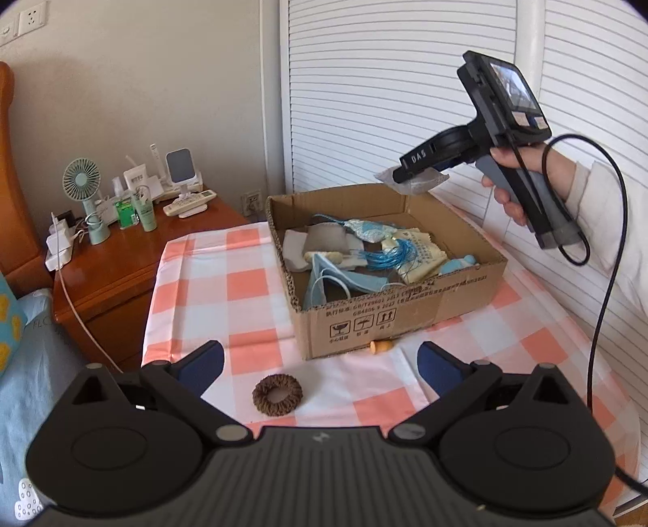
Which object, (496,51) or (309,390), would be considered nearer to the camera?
(309,390)

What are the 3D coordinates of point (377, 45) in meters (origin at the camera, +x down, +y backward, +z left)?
(-0.531, -0.549, -0.134)

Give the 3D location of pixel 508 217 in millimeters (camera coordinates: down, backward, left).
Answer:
(-101, -471, -347)

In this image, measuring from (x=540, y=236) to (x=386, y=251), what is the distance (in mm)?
225

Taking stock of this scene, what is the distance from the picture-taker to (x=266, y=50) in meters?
0.78

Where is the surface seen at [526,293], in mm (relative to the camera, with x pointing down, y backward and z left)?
(30, -367, -303)

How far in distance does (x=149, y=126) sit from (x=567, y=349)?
1.07m

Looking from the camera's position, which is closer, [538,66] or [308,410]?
[308,410]

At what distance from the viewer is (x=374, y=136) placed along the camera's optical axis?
27.55 inches

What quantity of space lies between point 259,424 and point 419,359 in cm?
18.3

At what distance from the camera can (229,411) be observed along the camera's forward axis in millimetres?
259

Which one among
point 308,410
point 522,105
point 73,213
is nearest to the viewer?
point 522,105

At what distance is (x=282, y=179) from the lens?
1098 mm

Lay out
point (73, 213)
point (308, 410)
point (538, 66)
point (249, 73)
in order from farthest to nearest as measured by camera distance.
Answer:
point (249, 73)
point (73, 213)
point (538, 66)
point (308, 410)

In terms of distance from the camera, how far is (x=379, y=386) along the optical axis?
0.924 feet

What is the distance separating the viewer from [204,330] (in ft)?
1.09

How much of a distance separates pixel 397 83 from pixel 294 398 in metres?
0.65

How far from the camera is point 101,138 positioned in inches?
24.76

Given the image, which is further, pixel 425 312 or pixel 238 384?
pixel 425 312

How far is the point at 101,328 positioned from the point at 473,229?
0.69 meters

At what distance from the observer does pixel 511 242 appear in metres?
0.49

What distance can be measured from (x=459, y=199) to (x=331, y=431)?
0.63 m

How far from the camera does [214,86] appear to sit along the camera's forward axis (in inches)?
30.42
